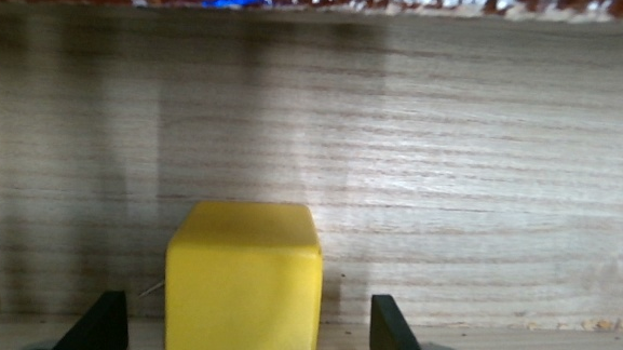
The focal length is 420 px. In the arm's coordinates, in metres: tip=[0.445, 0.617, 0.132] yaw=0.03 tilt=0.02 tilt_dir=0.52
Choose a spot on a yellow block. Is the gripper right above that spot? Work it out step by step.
Yellow block: pixel (243, 295)
Going straight down, the gripper lands at: (252, 305)
Offset right in the picture ~ -0.001 m
Offset up in the picture ~ 0.018 m
Picture right, in the arm's axes = (cos(yaw), sin(yaw)) = (cos(0.03), sin(0.03)) = (1.000, 0.030)
Picture up, in the arm's axes = (-sin(yaw), cos(yaw)) = (-0.030, 1.000)
Move = offset right * picture right + offset up * picture up = -0.001 * (1.000, 0.030) + 0.018 * (-0.030, 1.000) = (-0.002, 0.018) m
Goal = tip + move = (0.445, 0.617) + (-0.002, 0.018) = (0.443, 0.635) m
Length of the move = sqrt((-0.002)**2 + 0.018**2) = 0.018 m
Lined up (within 0.02 m)? 0.018 < 0.02, so yes
